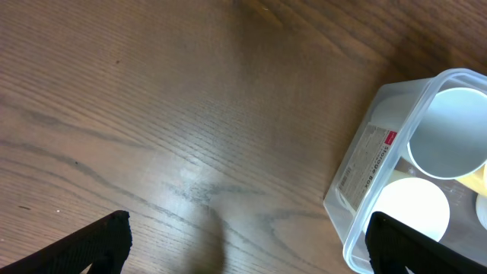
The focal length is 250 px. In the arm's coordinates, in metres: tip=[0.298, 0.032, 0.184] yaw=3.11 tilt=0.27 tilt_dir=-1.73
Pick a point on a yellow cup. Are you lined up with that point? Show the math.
Yellow cup: pixel (474, 181)
Where the gripper would land: (238, 135)
Offset right in the image: about 0.212 m
Offset up in the image: about -0.026 m
Image right, in the arm's axes = (cos(yaw), sin(yaw)) = (cos(3.11), sin(3.11)) = (-1.000, 0.032)
Image up, in the arm's axes = (-sin(yaw), cos(yaw)) = (-0.032, -1.000)
Move = offset right * image right + offset up * image up = 0.212 * (-1.000, 0.032) + (-0.026) * (-0.032, -1.000) = (-0.211, 0.033) m
Goal = tip + move = (0.298, 0.032) + (-0.211, 0.033) = (0.087, 0.065) m
Distance to move = sqrt((-0.211)^2 + 0.033^2) = 0.214 m
Lined up (within 0.02 m)? 0.214 >= 0.02, so no
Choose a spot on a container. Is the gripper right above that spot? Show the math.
Container: pixel (373, 159)
Where the gripper would land: (238, 135)
Offset right in the image: about 0.120 m
Offset up in the image: about -0.007 m
Image right, in the arm's axes = (cos(yaw), sin(yaw)) = (cos(3.11), sin(3.11)) = (-1.000, 0.032)
Image up, in the arm's axes = (-sin(yaw), cos(yaw)) = (-0.032, -1.000)
Move = offset right * image right + offset up * image up = 0.120 * (-1.000, 0.032) + (-0.007) * (-0.032, -1.000) = (-0.120, 0.011) m
Goal = tip + move = (0.298, 0.032) + (-0.120, 0.011) = (0.178, 0.043) m
Distance to move = sqrt((-0.120)^2 + 0.011^2) = 0.121 m
Lined up (within 0.02 m)? 0.121 >= 0.02, so no
